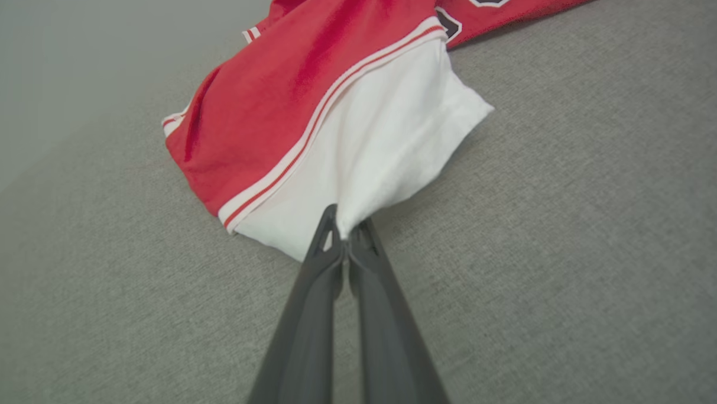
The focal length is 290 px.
> Let me check the distance from the spot at 528,73 to the spot at 445,215. (Unit: inches) No need to be exact.
4
> What's the depth of the spot at 255,249 in this frame? (Unit: inches) No need to be exact.
6
> Estimate depth: the spot at 467,9. (Unit: inches) No need to be exact.
7
> How far into the scene is the spot at 224,103, counting from the camera? (Unit: inches) No need to be exact.
7
> If I drew a straight line from the spot at 224,103 to the spot at 604,168, how long would it be? (Unit: inches) No need to be exact.
8
